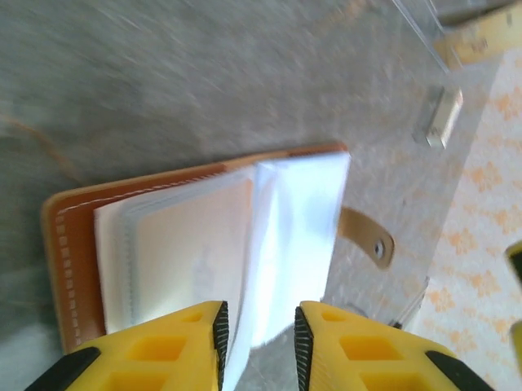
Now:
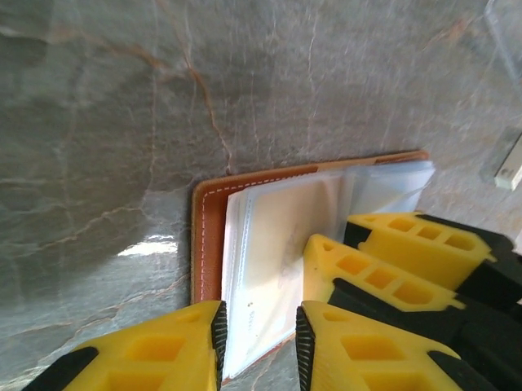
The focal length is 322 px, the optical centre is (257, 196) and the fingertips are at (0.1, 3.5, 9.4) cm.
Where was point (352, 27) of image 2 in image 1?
[229, 27]
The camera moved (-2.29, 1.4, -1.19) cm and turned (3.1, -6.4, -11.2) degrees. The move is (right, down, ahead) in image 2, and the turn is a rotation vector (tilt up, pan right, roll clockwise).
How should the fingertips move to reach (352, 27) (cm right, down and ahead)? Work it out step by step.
In image 1: (229, 27)
Lens distortion: small
Corrected for the turn = (229, 27) rotated by (-3.1, 6.4, 11.2) degrees = (296, 50)
Disparity in x = 296 − 352 = -56 px
Pixels from centre = 296 − 257 = 39 px
Depth = (focal length × move right − pixels from centre × move ahead) / disparity = (322 × (-2.29) − 39 × (-1.19)) / (-56) = (-737.38 − (-46.41)) / (-56) = -690.97 / (-56) = 12.3 cm
Right of the camera = (x − centre x) × depth / focal length = (352 − 257) × 12.3 / 322 = 3.6 cm
Down from the camera = (y − centre y) × depth / focal length = (27 − 196) × 12.3 / 322 = -6.5 cm
Offset = (right, down, depth) − fingertips = (3.6, -6.5, 12.3) − (0.1, 3.5, 9.4) = (3.5, -10.0, 2.9) cm
Would closing now pinch that exact spot? no
